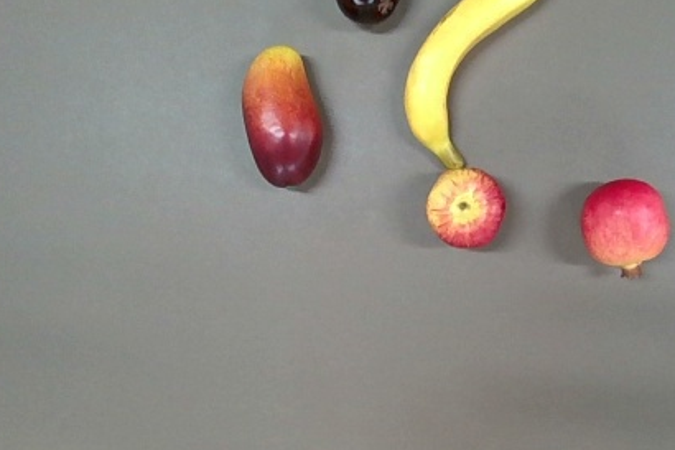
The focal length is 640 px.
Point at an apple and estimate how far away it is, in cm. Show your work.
Pixel: (465, 203)
Endpoints: (465, 168), (465, 248)
Span in pixels = 248 - 168 = 80 px
Real span: about 6.8 cm
Depth = focal length * real span / span in pixels = 640 * 6.8 / 80 = 54.4 cm
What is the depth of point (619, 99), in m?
0.59
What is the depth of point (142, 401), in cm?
66.1
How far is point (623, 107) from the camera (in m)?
0.59
